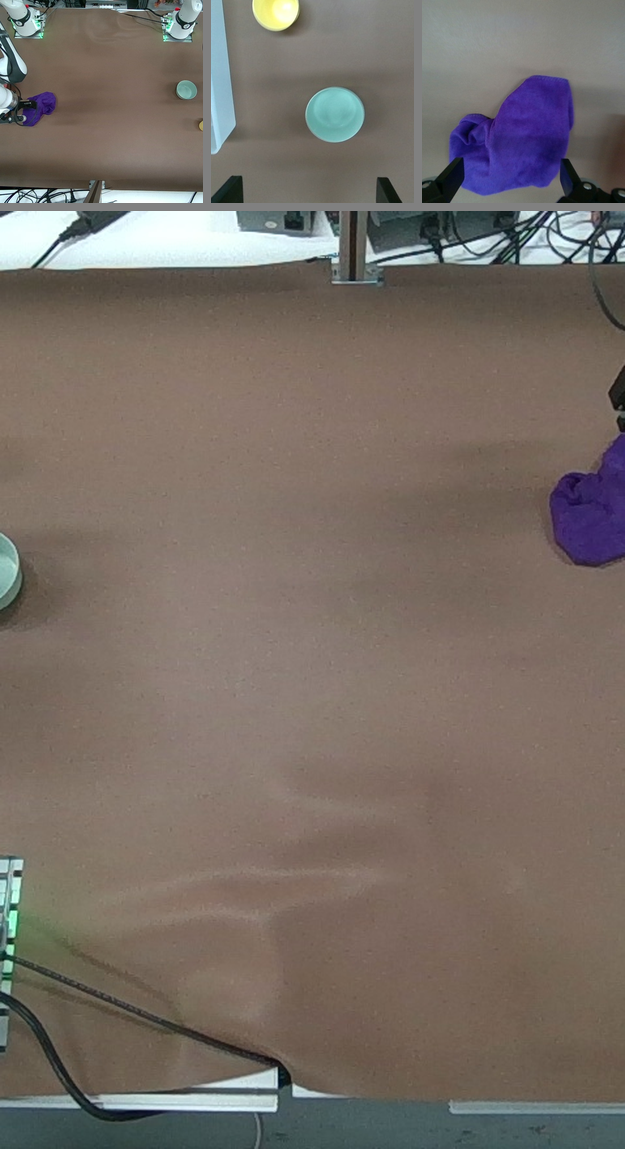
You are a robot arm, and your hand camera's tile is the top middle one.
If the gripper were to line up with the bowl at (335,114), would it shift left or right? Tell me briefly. right
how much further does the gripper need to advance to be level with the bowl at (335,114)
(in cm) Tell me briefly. Estimated 34.6 cm.
